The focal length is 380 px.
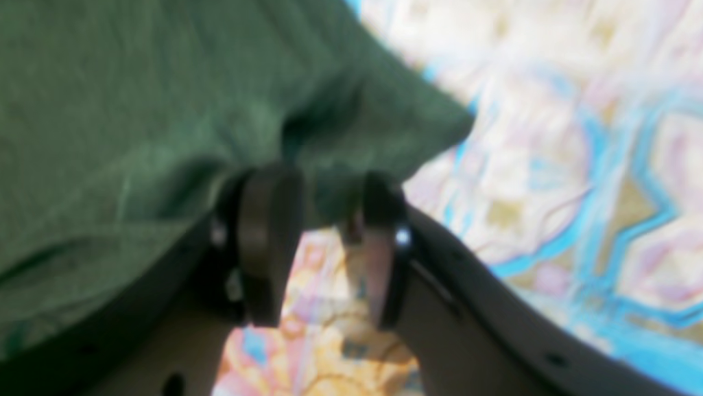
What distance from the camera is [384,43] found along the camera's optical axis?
0.167m

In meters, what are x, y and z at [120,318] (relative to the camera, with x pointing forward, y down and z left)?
(0.060, 0.021, 0.040)

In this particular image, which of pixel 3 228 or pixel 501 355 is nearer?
pixel 501 355

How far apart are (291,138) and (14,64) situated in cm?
19.9

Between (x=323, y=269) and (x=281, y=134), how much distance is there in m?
0.061

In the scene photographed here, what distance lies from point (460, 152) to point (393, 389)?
0.102 metres

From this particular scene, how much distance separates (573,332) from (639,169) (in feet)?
0.208

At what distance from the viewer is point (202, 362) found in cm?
7.8

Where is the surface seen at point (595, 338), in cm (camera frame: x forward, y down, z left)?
(14.2, 5.2, -8.9)

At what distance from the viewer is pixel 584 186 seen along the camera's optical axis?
14.7 centimetres

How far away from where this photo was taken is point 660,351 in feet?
0.454

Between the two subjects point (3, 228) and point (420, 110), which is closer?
point (420, 110)

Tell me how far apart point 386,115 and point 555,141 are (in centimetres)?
6.4

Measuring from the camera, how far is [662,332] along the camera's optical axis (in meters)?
0.139

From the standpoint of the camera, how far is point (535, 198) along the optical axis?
5.92 inches

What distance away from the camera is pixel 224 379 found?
0.173 meters

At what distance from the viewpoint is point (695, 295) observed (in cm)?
13.7

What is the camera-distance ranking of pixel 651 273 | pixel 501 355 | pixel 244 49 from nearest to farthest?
pixel 501 355
pixel 651 273
pixel 244 49

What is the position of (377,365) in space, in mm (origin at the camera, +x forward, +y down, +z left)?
(159, 72, -11)

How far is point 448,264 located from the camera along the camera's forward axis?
0.079 meters

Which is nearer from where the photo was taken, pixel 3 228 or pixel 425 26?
pixel 425 26

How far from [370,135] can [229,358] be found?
124mm

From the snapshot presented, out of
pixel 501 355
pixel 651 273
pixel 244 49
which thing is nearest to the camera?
pixel 501 355
